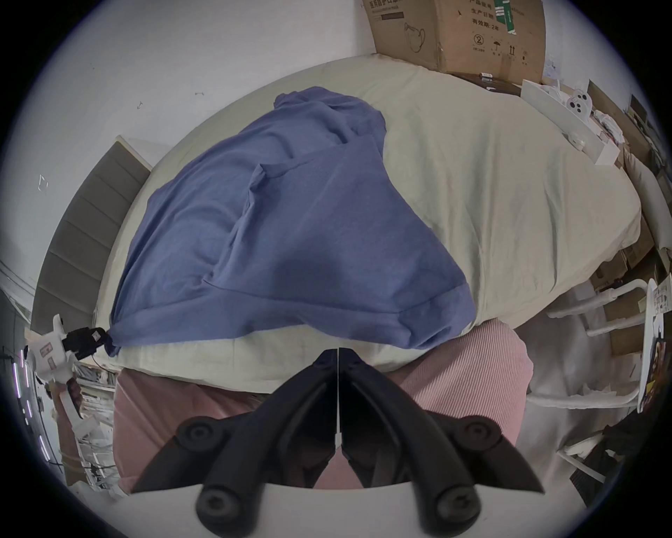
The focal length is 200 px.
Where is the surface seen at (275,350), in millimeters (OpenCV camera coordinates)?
(-52, 69, 157)

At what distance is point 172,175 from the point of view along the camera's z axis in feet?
1.480

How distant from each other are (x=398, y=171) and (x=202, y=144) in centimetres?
64.3

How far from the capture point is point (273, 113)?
30.5 cm

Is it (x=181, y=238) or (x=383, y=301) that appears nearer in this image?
(x=383, y=301)

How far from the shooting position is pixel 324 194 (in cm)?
19.3

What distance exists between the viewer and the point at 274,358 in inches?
6.08

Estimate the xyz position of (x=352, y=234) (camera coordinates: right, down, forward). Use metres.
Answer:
(0.015, -0.031, 0.171)

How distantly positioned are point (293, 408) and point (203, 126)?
45.07 inches

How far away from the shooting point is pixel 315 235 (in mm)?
176

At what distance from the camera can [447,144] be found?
197 millimetres

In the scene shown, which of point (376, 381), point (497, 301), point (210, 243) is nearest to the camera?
point (376, 381)

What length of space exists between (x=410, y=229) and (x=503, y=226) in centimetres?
9.6

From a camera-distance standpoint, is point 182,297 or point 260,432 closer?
point 260,432

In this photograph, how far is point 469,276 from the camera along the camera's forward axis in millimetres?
136

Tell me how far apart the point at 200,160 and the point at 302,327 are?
0.495 m

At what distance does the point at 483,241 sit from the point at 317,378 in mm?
167

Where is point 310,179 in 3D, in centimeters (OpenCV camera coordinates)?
(-2.8, -10.0, 20.7)

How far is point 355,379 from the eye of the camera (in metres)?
0.076

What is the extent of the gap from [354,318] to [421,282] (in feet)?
0.192

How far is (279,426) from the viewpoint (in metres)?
0.047

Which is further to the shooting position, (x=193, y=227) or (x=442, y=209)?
(x=193, y=227)

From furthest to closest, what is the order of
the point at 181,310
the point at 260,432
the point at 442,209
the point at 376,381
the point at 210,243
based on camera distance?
1. the point at 210,243
2. the point at 181,310
3. the point at 442,209
4. the point at 376,381
5. the point at 260,432
